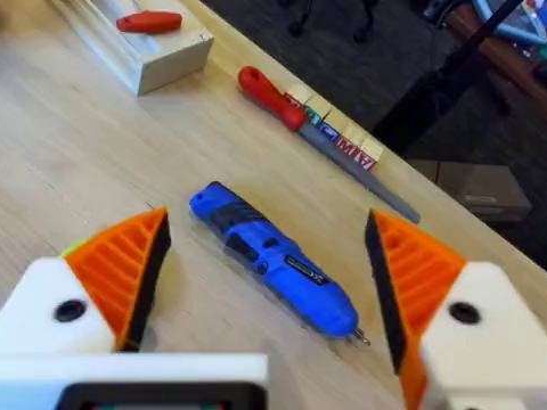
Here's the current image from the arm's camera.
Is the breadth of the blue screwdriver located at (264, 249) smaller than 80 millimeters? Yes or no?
Yes

